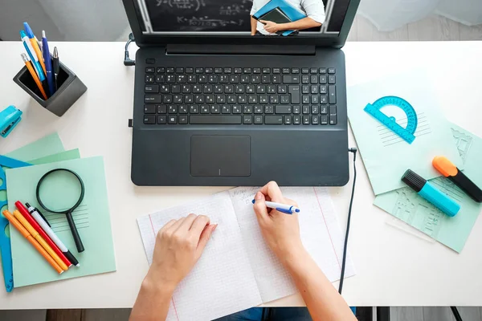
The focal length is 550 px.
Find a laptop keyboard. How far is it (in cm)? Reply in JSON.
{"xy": [240, 95], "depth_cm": 93.4}
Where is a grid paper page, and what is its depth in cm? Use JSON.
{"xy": [311, 233], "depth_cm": 91.9}
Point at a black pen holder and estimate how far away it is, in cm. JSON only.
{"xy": [60, 95], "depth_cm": 92.2}
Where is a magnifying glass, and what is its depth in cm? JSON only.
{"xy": [62, 197], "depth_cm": 93.1}
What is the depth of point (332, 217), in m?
0.924
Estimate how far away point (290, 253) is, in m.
0.888
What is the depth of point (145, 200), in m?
0.938
